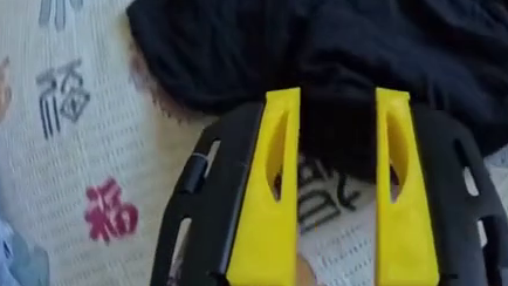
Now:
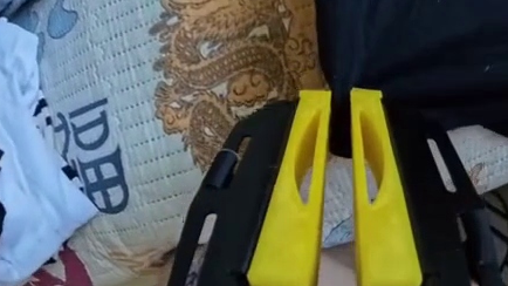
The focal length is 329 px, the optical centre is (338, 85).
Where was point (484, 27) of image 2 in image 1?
out of view
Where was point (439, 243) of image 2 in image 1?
on the gripper
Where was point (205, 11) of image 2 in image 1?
out of view
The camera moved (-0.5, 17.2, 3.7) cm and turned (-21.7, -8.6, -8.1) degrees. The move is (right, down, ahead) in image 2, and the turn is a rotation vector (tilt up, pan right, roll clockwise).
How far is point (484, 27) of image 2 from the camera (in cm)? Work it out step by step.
In image 1: out of view, so can't triangulate
Estimated depth ~ 22.8 cm
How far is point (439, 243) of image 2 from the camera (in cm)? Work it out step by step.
In image 1: it moves with the camera, so can't triangulate
Estimated depth ~ 6.9 cm
